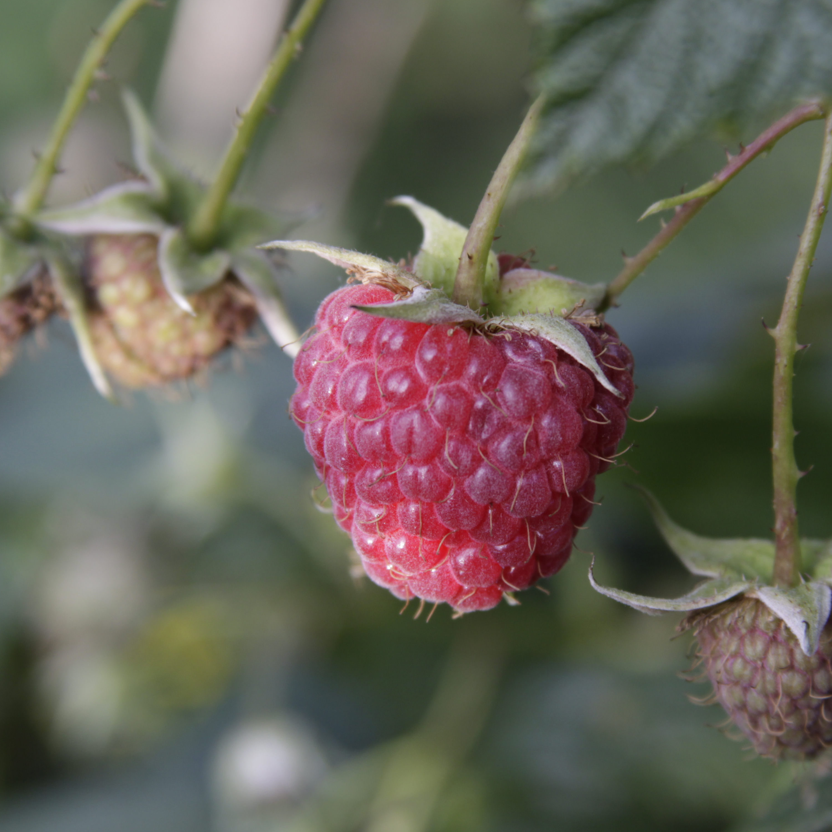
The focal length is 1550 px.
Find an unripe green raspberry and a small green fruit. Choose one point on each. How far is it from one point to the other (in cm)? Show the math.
Unripe green raspberry: pixel (787, 675), depth ≈ 8.9 cm
Small green fruit: pixel (156, 316), depth ≈ 10.5 cm
Offset in the image plane ≈ 4.5 cm
Depth offset = 10.5 − 8.9 = 1.6 cm
Straight-line distance = √(offset in the image plane² + depth offset²) = √(4.5² + 1.6²) = 4.8 cm
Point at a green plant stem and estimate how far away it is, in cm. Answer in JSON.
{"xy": [789, 366], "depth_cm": 8.8}
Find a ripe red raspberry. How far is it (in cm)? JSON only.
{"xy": [455, 445], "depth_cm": 9.1}
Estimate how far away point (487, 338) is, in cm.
9.1
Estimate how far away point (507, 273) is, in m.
0.093
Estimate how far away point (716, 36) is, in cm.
8.8
